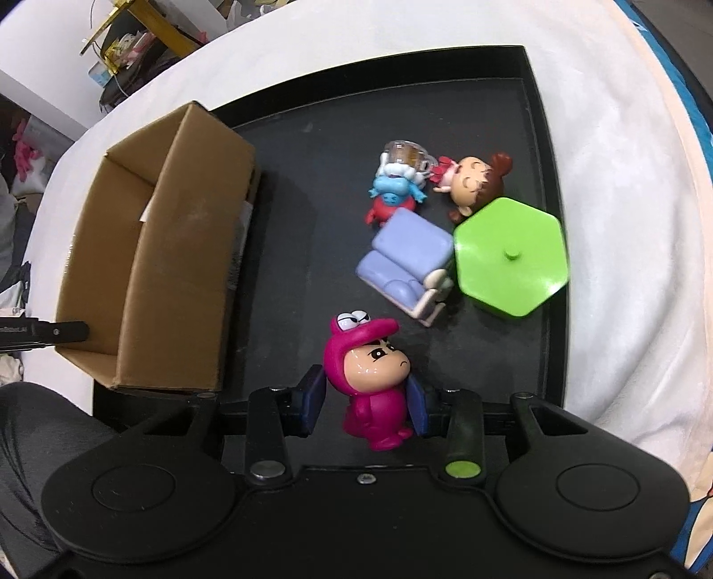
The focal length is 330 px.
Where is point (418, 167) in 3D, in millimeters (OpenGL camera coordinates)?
(33, 85, -207)

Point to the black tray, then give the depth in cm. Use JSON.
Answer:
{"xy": [544, 133], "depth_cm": 17.2}

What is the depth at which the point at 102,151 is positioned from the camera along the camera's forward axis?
562 millimetres

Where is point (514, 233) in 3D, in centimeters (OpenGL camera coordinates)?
(7.1, 3.0, -14.8)

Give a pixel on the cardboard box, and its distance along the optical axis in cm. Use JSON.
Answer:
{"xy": [178, 249], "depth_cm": 19.0}

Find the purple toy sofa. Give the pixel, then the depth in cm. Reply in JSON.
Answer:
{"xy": [408, 258], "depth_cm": 17.1}

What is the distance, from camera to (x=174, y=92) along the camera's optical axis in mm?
470

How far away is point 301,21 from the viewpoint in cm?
37.9

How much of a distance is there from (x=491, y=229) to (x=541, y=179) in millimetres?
80

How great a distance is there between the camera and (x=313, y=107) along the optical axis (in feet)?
0.92

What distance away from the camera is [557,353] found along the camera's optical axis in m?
0.15

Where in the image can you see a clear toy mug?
[408,156]

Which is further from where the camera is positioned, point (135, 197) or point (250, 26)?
point (250, 26)

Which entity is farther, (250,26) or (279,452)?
(250,26)

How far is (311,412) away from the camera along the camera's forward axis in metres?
0.10

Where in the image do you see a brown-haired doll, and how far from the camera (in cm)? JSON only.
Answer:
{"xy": [473, 180], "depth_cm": 17.8}

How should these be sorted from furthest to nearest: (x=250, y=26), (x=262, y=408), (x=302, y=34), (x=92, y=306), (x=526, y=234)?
(x=250, y=26) > (x=302, y=34) > (x=92, y=306) > (x=526, y=234) > (x=262, y=408)

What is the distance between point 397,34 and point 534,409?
0.39 meters

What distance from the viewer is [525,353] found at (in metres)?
0.18

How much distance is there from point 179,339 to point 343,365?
0.13 m

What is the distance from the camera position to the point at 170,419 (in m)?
0.07

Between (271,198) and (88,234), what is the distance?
7.49 inches
